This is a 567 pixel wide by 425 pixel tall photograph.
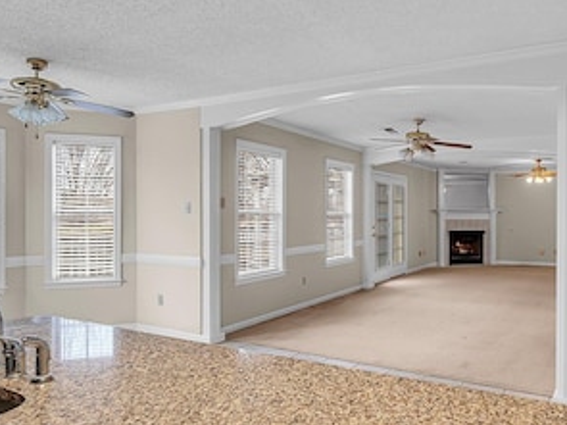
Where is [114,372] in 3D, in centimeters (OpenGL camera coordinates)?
(-43, -42, -135)

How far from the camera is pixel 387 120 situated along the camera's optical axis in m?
5.58

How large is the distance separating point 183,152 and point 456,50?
9.84ft

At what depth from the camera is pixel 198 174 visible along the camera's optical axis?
5.07 m

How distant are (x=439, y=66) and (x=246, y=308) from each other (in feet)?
11.3

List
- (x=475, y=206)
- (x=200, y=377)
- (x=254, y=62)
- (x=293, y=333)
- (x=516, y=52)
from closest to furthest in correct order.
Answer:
1. (x=200, y=377)
2. (x=516, y=52)
3. (x=254, y=62)
4. (x=293, y=333)
5. (x=475, y=206)

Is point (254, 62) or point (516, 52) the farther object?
point (254, 62)

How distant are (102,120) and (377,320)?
372 centimetres

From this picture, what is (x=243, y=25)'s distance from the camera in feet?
9.84

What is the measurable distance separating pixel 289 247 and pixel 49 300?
266 centimetres

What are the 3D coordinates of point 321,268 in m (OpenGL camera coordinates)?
(0.61, -0.80, -6.88)

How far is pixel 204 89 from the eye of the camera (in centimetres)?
455

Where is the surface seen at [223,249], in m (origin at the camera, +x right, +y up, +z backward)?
(-0.59, -0.40, -5.34)

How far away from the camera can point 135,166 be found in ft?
18.2

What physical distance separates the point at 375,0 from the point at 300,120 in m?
3.33

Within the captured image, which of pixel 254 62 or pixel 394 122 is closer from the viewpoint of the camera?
pixel 254 62

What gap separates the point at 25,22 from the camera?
10.3 ft

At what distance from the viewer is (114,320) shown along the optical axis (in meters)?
5.52

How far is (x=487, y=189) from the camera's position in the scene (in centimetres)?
1092

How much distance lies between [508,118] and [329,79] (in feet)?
8.09

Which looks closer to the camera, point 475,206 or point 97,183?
point 97,183

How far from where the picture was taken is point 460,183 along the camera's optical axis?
1102cm

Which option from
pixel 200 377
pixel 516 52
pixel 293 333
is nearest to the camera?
pixel 200 377
